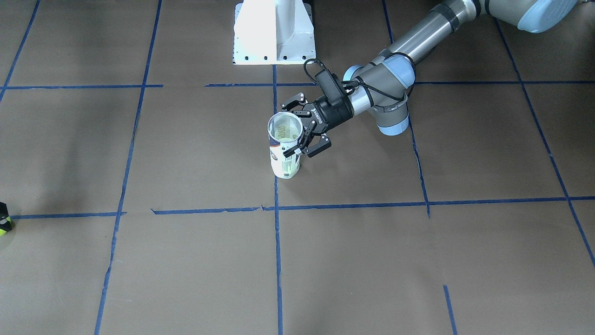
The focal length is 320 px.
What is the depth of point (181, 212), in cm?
81.9
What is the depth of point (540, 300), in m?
0.770
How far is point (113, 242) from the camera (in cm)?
78.2
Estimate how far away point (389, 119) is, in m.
0.756
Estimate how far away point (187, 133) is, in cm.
91.5
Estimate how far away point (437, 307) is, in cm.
74.8
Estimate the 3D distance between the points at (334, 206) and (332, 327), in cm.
28.5
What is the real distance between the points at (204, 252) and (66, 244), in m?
0.336
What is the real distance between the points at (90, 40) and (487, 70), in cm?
129.4
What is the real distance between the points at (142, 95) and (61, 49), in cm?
32.8
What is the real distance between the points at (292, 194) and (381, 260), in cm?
27.8
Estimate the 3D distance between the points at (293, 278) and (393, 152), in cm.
44.8
